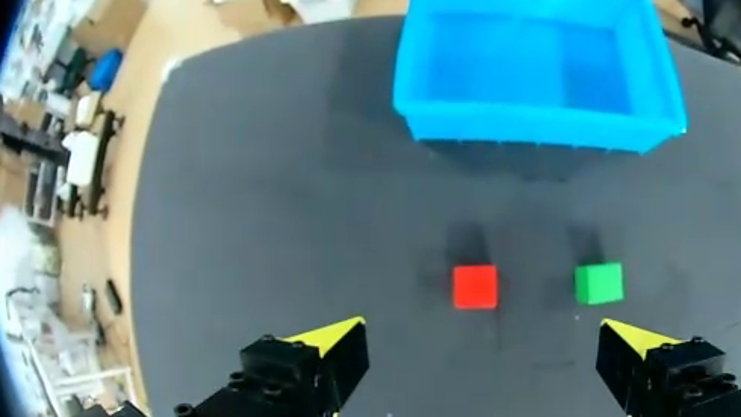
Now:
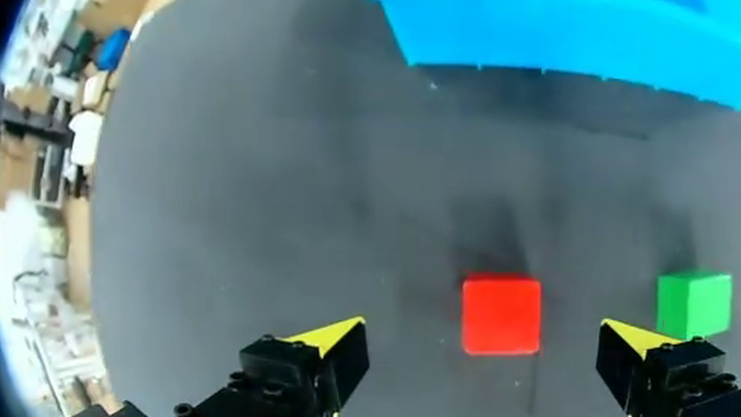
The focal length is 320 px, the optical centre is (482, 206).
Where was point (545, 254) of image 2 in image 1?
[500, 253]
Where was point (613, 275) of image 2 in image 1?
[543, 266]
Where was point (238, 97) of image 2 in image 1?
[292, 151]
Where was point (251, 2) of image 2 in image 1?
[289, 73]
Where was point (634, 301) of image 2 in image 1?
[558, 282]
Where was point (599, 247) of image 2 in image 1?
[533, 248]
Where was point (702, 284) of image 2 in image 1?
[597, 269]
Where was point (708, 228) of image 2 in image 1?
[612, 236]
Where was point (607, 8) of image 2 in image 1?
[528, 116]
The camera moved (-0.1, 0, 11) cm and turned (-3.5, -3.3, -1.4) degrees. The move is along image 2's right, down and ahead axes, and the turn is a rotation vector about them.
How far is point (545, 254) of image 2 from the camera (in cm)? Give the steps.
Match in image 1: (500, 253)
Lens distortion: small
Corrected for the turn = (500, 253) rotated by (3.5, 3.3, 1.4) degrees = (517, 234)
Disparity in x = 517 - 545 = -28 px
Pixels from centre = 517 - 482 = 35 px
Depth = (focal length · move right - pixels from centre · move ahead) / disparity = (320 · (-0.1) - 35 · 11) / (-28) = (-32 - 385) / (-28) = -417 / (-28) = 14.9 cm
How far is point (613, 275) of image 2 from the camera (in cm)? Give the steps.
Match in image 1: (543, 266)
Lens distortion: too large to triangulate
Estimated depth ≈ 14.9 cm
